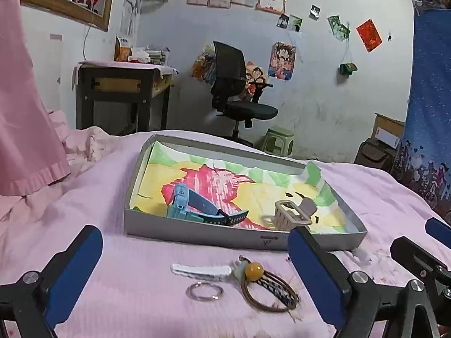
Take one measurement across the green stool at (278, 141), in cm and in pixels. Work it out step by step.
Physical size: about 28.4 cm
Edge pixels: (264, 137), (293, 145)
Size in the image = sqrt((293 - 264)^2 + (145 - 137)^2) = 30 px
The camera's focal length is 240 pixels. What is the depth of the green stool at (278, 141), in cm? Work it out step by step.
Depth = focal length * physical size / size in the image = 240 * 28.4 / 30 = 227.2 cm
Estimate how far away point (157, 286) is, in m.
0.186
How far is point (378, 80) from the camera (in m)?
2.047
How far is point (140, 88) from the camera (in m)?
1.031
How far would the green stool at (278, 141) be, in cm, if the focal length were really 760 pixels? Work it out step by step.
Depth = focal length * physical size / size in the image = 760 * 28.4 / 30 = 719.5 cm
